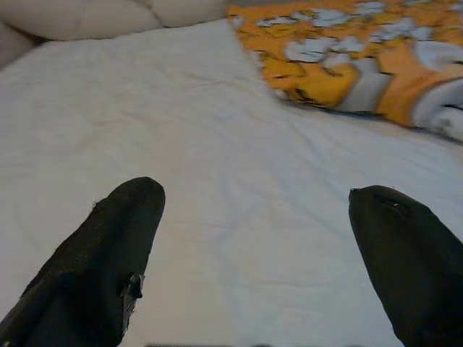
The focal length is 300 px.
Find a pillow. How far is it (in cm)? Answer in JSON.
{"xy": [174, 12], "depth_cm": 100.6}
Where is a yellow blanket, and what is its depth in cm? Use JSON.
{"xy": [388, 37], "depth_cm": 71.7}
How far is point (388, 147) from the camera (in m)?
0.42
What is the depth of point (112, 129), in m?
0.53
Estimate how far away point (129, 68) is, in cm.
76.6
